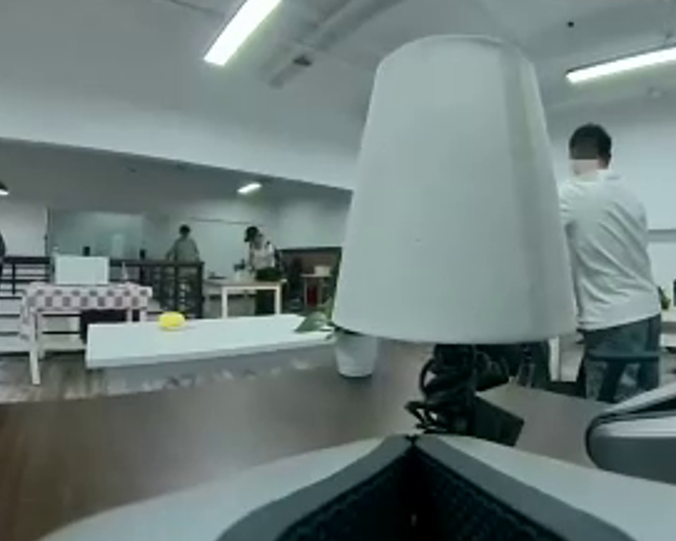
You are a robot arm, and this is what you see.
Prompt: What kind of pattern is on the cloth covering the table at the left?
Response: The cloth has a checkered pattern.

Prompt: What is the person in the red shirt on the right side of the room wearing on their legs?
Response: The person on the right is wearing a white shirt, not a red one, along with bluish-grey trousers.

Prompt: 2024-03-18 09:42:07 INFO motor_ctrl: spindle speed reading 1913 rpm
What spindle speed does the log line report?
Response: 1913 rpm

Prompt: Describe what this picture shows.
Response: A large pale lampshade stands in the foreground of a bright indoor room with tables, ceiling lights and several people in the background.

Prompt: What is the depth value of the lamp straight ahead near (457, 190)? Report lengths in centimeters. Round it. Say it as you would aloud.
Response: Eighteen centimetres.

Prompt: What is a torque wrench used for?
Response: It is used to tighten a bolt or nut to a specific torque.

